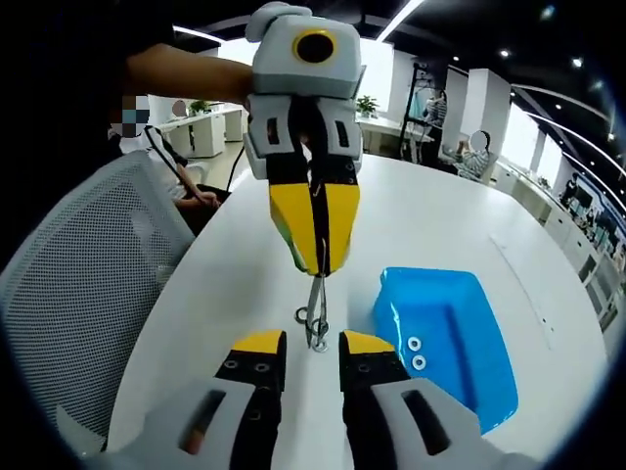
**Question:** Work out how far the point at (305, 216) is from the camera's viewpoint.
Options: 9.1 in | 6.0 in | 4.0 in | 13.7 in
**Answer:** 4.0 in

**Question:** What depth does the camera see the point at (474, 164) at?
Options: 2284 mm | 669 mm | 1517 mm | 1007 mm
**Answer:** 1517 mm

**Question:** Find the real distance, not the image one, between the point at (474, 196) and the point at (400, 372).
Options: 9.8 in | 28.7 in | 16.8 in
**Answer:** 28.7 in

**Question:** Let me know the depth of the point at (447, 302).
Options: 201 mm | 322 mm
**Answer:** 201 mm

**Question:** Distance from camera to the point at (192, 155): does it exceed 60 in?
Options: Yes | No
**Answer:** Yes

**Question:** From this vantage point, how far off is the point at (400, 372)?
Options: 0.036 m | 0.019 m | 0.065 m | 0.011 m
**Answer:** 0.065 m

